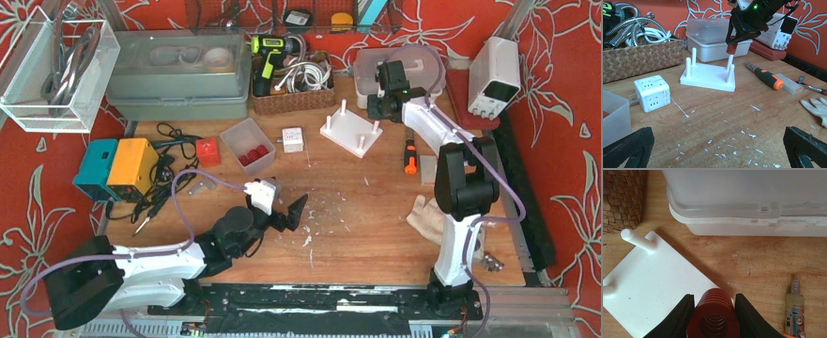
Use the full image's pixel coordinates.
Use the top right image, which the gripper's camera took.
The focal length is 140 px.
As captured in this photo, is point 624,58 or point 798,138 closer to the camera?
point 798,138

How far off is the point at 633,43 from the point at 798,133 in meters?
0.421

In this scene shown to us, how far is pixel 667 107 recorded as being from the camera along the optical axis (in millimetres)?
313

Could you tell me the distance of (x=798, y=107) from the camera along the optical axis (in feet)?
1.231

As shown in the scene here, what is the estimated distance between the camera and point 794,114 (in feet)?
1.151

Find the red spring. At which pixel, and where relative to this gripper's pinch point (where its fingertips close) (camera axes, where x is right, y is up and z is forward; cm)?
(731,49), offset (4.2, 14.6, 32.9)

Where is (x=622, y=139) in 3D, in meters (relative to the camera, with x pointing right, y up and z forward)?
(-0.051, -0.029, 0.072)

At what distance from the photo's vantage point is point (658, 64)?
0.410 meters

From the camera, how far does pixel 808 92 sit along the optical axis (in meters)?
0.452

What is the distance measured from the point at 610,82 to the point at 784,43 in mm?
690

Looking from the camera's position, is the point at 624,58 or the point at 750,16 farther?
the point at 624,58

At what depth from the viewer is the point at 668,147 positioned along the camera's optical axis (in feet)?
0.774

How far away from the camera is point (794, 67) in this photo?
2.001 ft

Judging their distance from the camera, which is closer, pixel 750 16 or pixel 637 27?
pixel 750 16

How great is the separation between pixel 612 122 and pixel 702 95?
0.675ft

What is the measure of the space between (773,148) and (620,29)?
477mm

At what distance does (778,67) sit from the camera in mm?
584

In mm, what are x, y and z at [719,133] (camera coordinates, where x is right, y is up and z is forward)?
(5, -96, 275)
